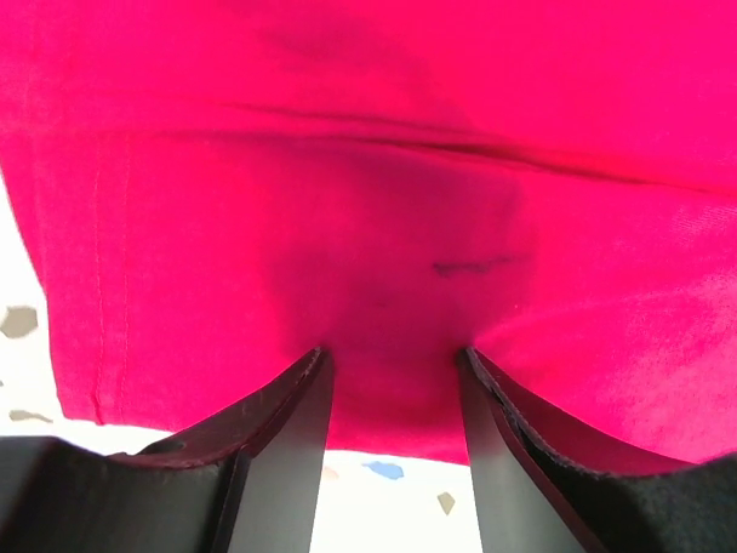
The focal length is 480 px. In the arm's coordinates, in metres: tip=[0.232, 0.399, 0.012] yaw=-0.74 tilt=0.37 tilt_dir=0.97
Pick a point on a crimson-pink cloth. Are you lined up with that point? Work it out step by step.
Crimson-pink cloth: at (400, 182)
Spot straight below the gripper: (393, 355)
Error right in the image ≈ 0.003 m
Error up in the image ≈ 0.056 m
Image right, in the arm's axes = (cos(yaw), sin(yaw)) = (cos(-0.74), sin(-0.74)) = (0.738, -0.674)
Image up, in the arm's axes = (-sin(yaw), cos(yaw)) = (0.674, 0.738)
Move = error right · image right + error up · image up = 0.003 · (0.738, -0.674) + 0.056 · (0.674, 0.738) = (0.040, 0.039) m
Target = tip + move = (0.232, 0.399) + (0.040, 0.039) = (0.272, 0.438) m
Length of the move = √(0.040² + 0.039²) = 0.056 m
Lined up (within 0.02 m)? 0.056 ≥ 0.02, so no
